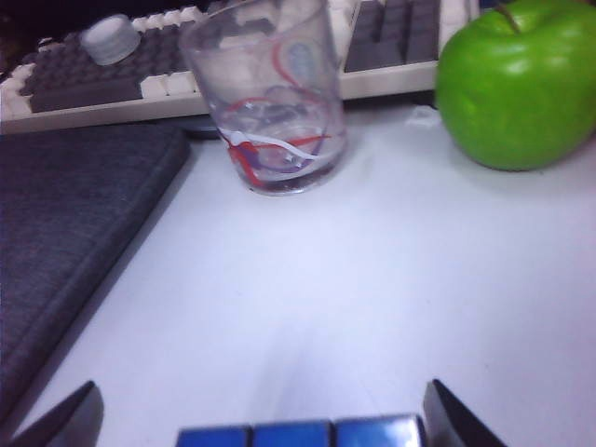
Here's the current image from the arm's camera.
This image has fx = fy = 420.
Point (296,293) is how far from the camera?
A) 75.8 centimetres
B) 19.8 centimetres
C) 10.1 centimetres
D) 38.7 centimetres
B
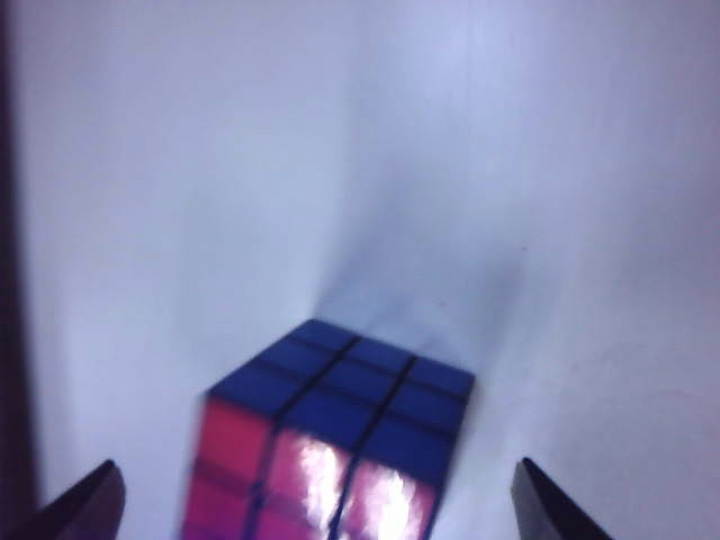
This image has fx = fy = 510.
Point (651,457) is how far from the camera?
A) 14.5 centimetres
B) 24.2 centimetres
A
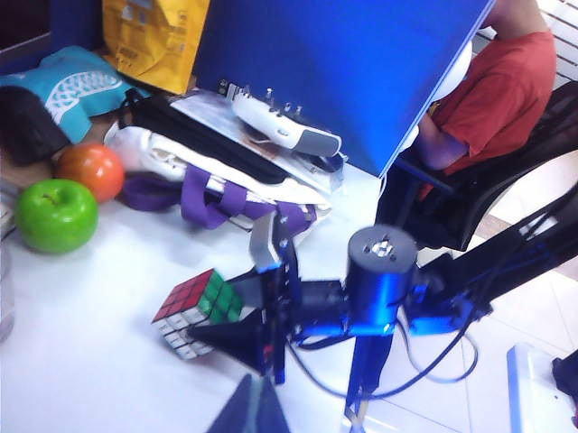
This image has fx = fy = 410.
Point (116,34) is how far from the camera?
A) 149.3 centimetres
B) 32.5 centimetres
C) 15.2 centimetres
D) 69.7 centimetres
D
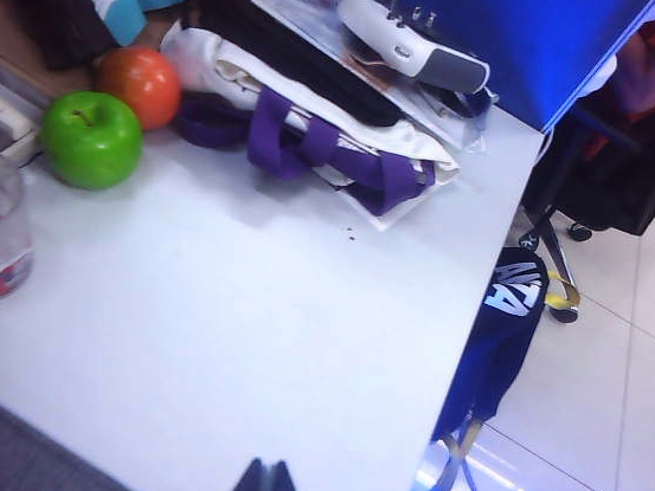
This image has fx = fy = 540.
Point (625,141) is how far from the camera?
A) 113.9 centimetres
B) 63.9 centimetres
A
